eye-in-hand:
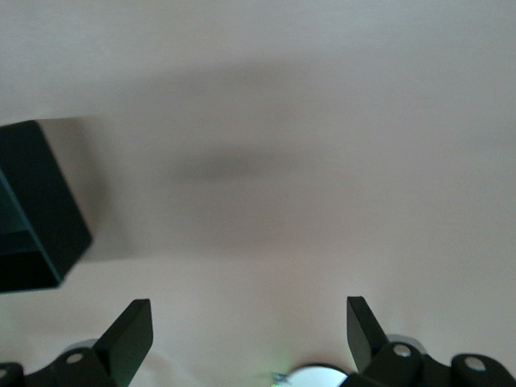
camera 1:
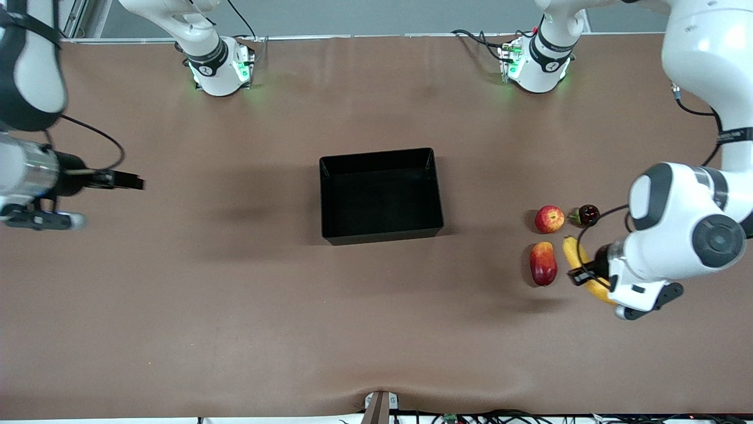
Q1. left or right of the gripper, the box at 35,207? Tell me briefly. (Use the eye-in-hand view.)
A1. My answer: left.

